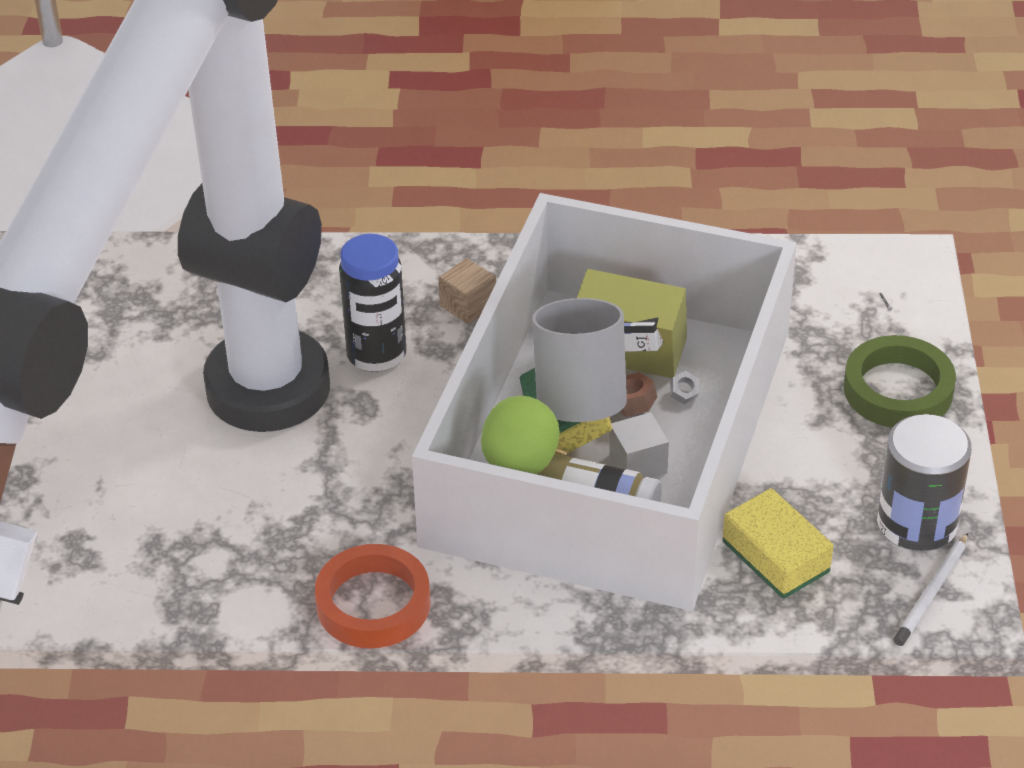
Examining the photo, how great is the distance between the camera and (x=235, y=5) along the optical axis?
1.880m

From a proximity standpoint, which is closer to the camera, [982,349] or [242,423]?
[242,423]

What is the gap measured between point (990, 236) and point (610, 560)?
166.8cm

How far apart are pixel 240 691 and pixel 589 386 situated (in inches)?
39.98

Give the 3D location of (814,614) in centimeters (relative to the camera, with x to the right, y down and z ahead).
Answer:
(26.9, 20.5, 206.0)

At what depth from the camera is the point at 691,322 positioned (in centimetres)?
233.2

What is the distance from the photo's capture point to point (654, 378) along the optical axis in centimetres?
227.5

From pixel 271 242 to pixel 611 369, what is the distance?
0.327m

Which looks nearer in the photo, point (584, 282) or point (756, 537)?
point (756, 537)

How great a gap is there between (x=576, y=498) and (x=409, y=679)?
0.988 m

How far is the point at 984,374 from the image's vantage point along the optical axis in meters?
3.325

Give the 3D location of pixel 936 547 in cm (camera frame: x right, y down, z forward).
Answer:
(38.6, 14.9, 210.6)

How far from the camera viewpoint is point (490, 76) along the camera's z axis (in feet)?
12.636

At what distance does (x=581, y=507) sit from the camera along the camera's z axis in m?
2.016

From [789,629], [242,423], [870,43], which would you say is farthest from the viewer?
[870,43]

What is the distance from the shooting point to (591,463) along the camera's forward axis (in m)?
2.101

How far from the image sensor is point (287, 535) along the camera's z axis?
7.010ft
